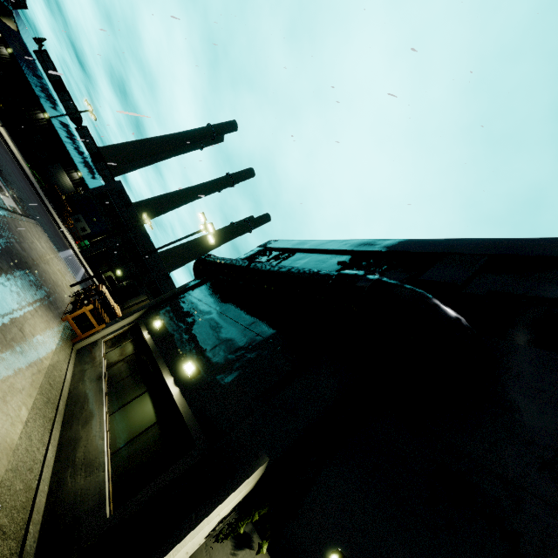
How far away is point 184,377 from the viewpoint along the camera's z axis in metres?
6.96

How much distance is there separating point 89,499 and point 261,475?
315cm

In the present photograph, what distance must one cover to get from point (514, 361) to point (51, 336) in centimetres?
1251

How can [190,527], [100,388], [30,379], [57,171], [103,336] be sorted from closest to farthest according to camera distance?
[190,527], [30,379], [100,388], [103,336], [57,171]

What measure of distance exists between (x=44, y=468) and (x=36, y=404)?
70.6 inches

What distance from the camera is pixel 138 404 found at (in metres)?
6.78

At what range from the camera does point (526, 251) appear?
6.34 m

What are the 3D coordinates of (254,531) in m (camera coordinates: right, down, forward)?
(-0.30, 3.03, 3.35)

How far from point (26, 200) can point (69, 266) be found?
5926 millimetres

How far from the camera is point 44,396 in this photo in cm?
705

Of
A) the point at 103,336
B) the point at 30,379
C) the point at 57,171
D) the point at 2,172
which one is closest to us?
the point at 30,379

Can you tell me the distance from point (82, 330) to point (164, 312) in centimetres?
472

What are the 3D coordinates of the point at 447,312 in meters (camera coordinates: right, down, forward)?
(2.72, 0.54, 4.50)

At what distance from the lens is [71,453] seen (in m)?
5.79

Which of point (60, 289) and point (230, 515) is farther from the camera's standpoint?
point (60, 289)

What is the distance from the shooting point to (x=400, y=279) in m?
7.68

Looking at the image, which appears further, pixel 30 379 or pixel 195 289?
pixel 195 289

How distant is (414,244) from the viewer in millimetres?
8883

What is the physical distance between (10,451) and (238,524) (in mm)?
4132

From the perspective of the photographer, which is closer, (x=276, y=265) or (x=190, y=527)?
(x=190, y=527)

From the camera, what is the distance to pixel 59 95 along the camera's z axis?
4859 cm

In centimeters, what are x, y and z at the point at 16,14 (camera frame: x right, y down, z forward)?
(-4467, -4496, 4741)

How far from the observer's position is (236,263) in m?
10.4
